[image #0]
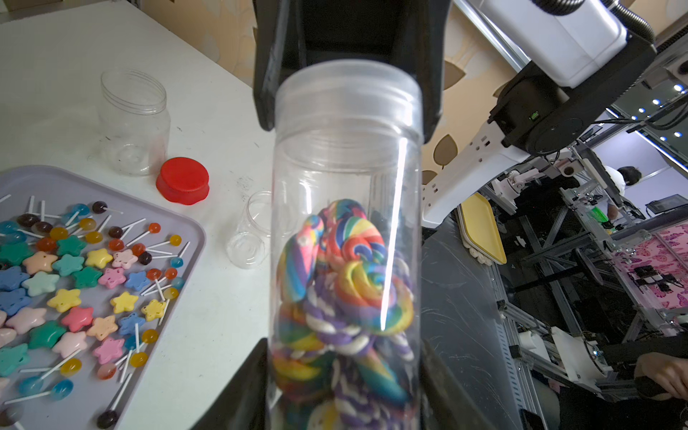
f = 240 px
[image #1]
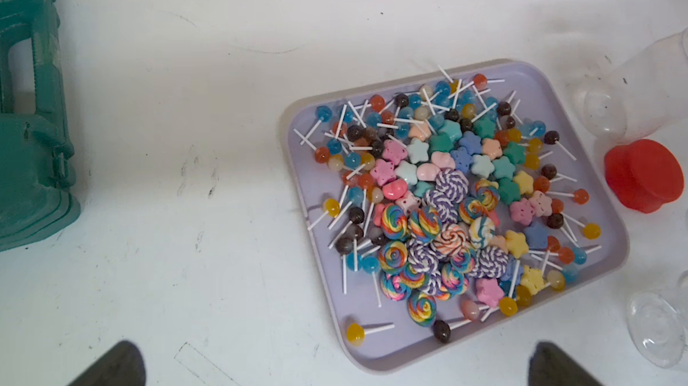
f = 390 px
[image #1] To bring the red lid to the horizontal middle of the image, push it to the left.
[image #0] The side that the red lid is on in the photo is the left.
